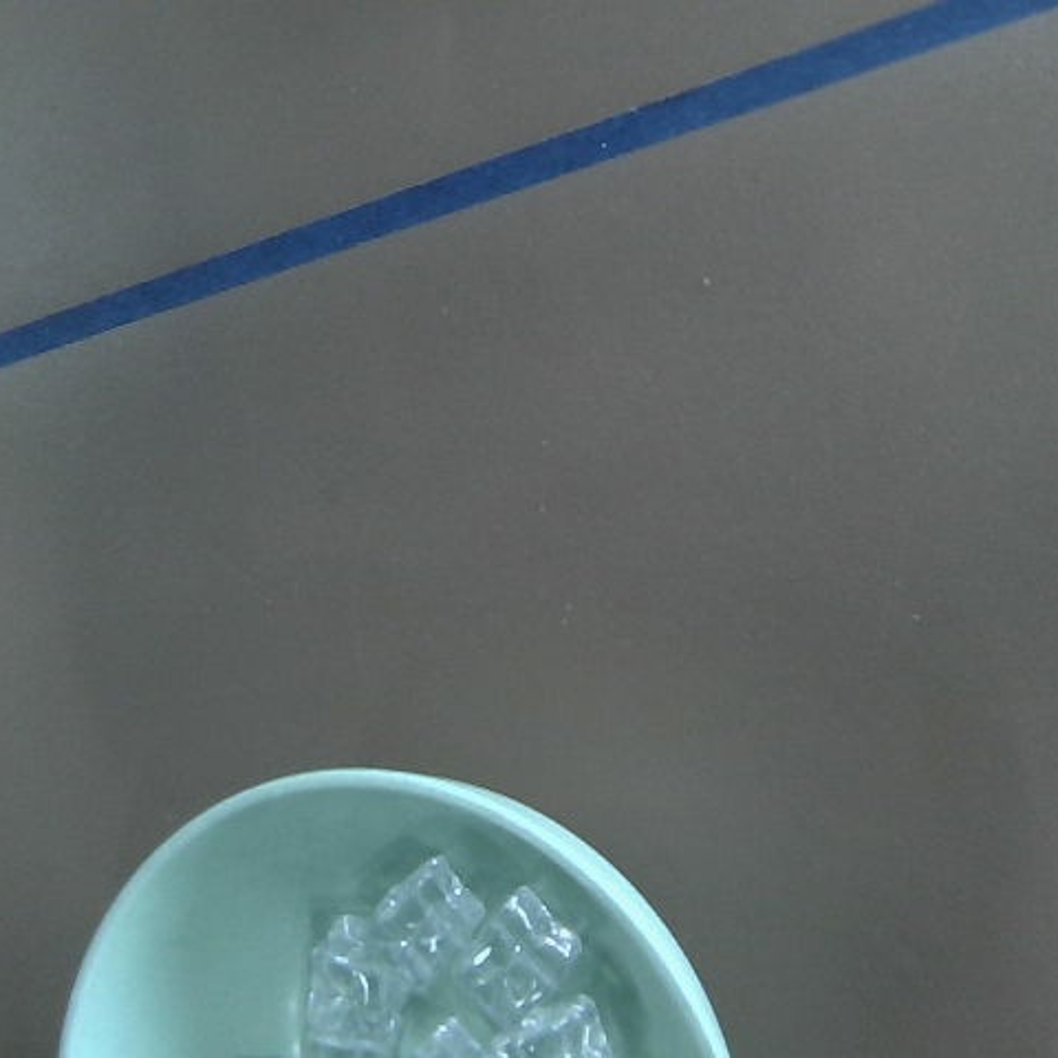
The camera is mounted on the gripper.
Edge to edge, the ice at (514, 968) spans 2.6 cm.
The ice at (514, 968) appears at a camera distance of 22.4 cm.
